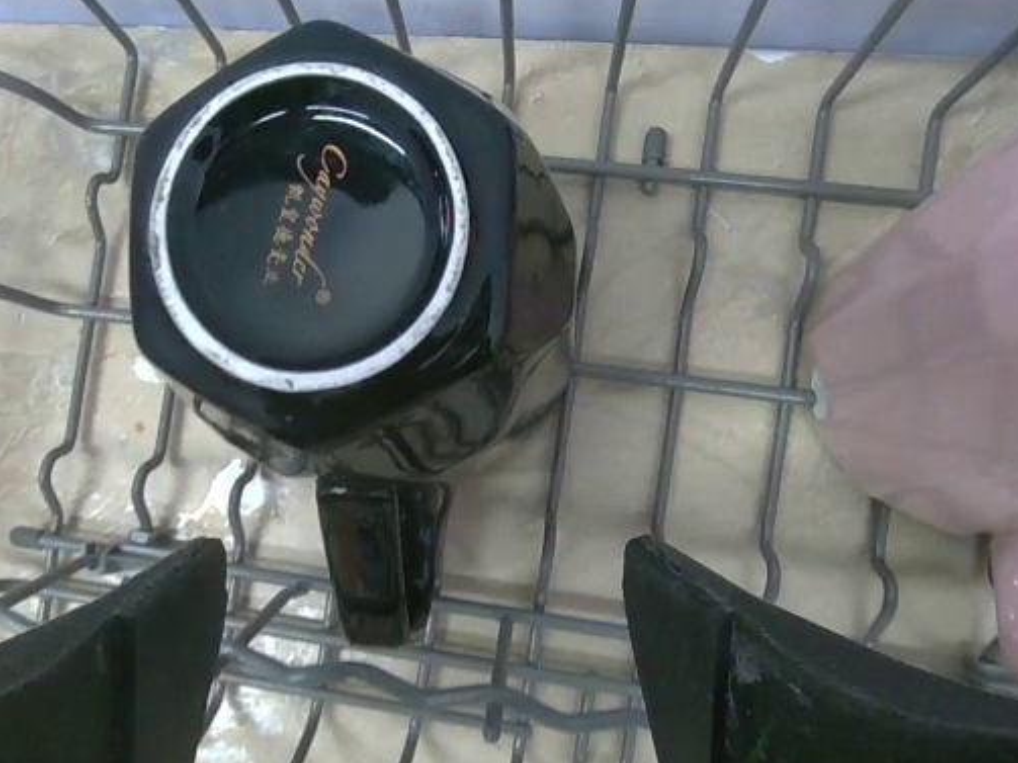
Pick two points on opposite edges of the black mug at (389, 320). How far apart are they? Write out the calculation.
Actual size ≈ 7.3 cm
Edge pixels: (213, 76), (486, 454)
Apparent size = √((486 − 213)² + (454 − 76)²) = 466 px
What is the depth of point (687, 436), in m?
0.220
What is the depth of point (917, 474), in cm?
18.0
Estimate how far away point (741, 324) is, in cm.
21.9
